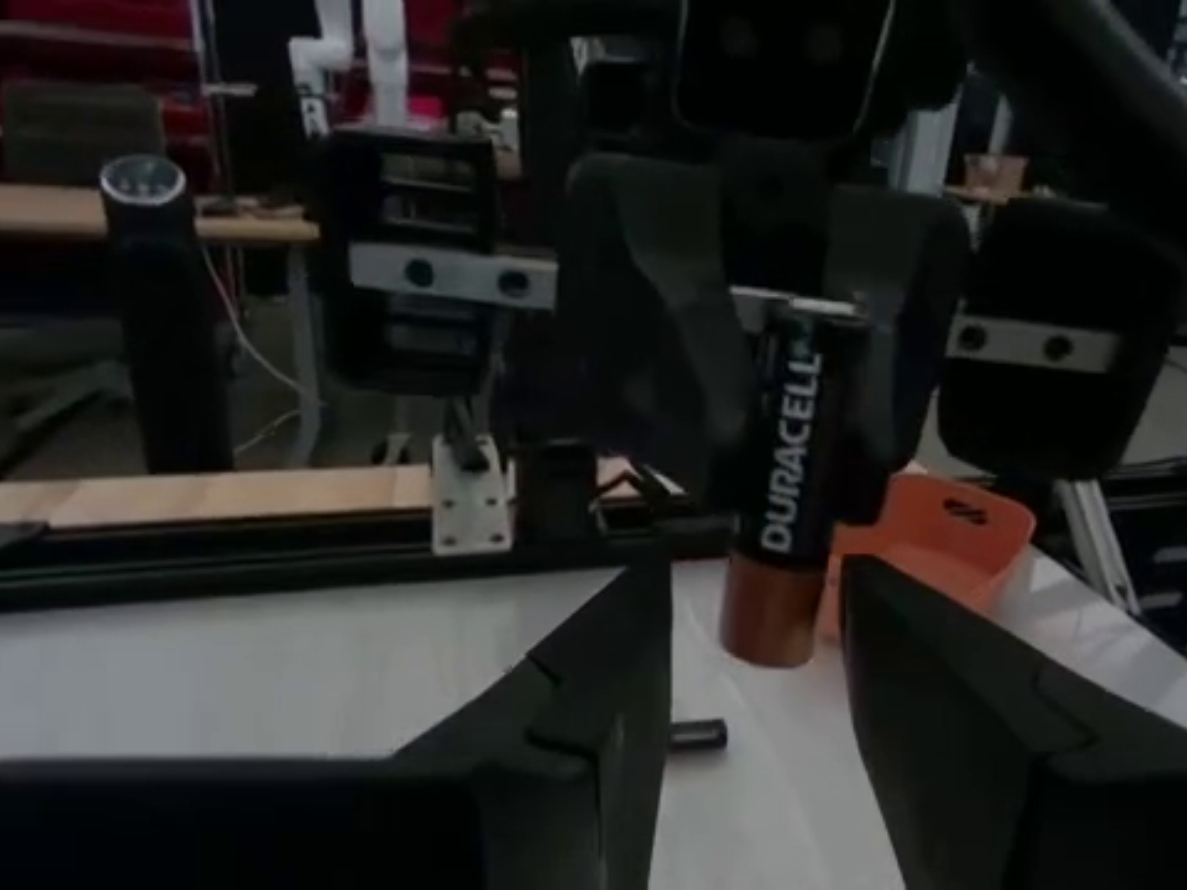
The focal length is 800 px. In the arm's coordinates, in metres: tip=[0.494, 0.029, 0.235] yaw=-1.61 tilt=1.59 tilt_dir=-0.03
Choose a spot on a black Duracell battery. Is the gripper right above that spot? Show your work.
Black Duracell battery: pixel (782, 483)
Spot straight below the gripper: (749, 592)
Offset right in the picture ≈ 0.002 m
Offset up in the picture ≈ -0.003 m
Picture right, in the arm's axes = (cos(yaw), sin(yaw)) = (cos(-1.61), sin(-1.61)) = (-0.039, -0.999)
Picture up, in the arm's axes = (-sin(yaw), cos(yaw)) = (0.999, -0.039)
Move = offset right · picture right + offset up · picture up = 0.002 · (-0.039, -0.999) + (-0.003) · (0.999, -0.039) = (-0.003, -0.002) m
Goal = tip + move = (0.494, 0.029) + (-0.003, -0.002) = (0.491, 0.027) m
Length of the move = √((-0.003)² + (-0.002)²) = 0.004 m
Lined up (within 0.02 m)? 0.004 < 0.02, so yes
